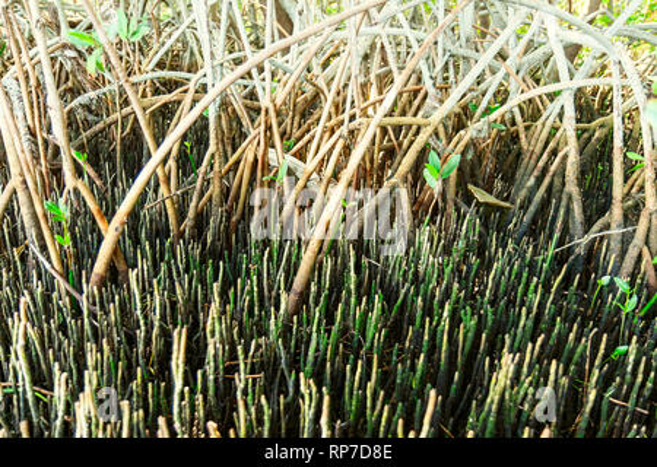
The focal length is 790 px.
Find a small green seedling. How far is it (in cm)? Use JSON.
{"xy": [111, 31], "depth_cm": 257.7}
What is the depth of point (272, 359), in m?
2.31
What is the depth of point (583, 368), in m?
2.36
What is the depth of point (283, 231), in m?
2.84
